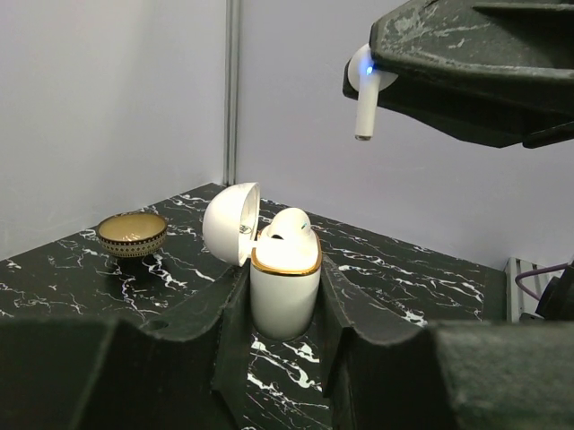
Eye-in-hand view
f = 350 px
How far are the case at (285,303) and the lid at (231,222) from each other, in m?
Approx. 0.031 metres.
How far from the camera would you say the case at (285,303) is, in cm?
Approx. 10.6 centimetres.
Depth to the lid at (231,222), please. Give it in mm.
Approx. 113 millimetres.
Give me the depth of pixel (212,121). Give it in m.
Approx. 0.912 metres.
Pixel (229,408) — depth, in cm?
Approx. 9.9 centimetres.
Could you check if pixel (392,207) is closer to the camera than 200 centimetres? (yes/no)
Yes.
